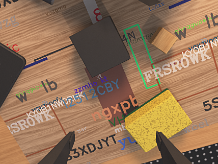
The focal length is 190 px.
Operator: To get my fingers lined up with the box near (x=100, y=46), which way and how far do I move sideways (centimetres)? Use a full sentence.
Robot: Laterally, the box near (x=100, y=46) lies away from the gripper tips by 2.1 cm left.
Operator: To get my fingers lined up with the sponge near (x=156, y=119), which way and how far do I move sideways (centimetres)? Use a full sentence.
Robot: Laterally, the sponge near (x=156, y=119) lies away from the gripper tips by 6.5 cm right.
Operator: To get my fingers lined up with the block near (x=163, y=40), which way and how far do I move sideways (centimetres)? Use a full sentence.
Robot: Laterally, the block near (x=163, y=40) lies away from the gripper tips by 7.0 cm right.
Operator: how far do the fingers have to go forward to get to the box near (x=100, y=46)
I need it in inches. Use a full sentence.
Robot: Looking down the gripper's axis, the fingertips are behind the box near (x=100, y=46) by 4.5 in.
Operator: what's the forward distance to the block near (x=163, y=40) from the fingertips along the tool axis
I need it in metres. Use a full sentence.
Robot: Counting only the direction the gripper points, the block near (x=163, y=40) is ahead of the jaw tips by 0.128 m.
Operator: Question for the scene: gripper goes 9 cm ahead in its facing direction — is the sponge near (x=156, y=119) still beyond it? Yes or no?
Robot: yes
